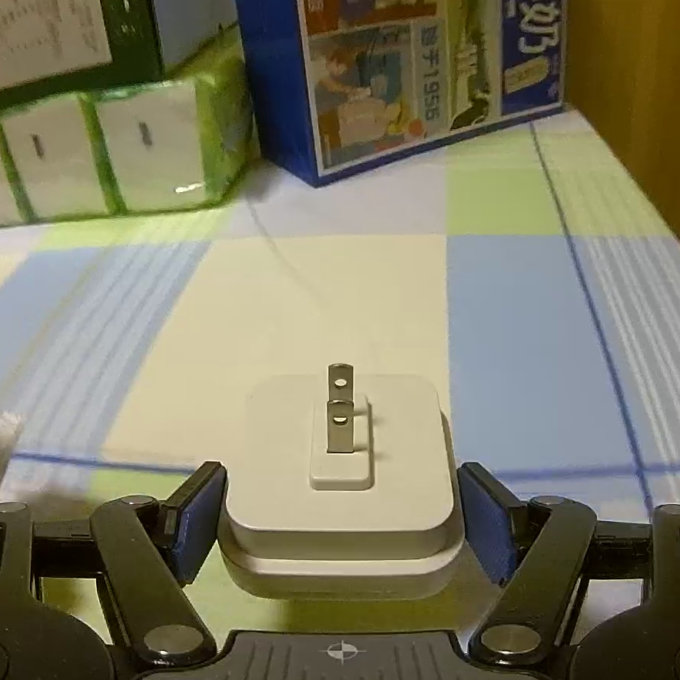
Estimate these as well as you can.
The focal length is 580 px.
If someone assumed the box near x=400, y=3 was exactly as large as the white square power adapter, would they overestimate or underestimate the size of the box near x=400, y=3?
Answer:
underestimate
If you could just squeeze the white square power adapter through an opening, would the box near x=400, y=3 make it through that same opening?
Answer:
no
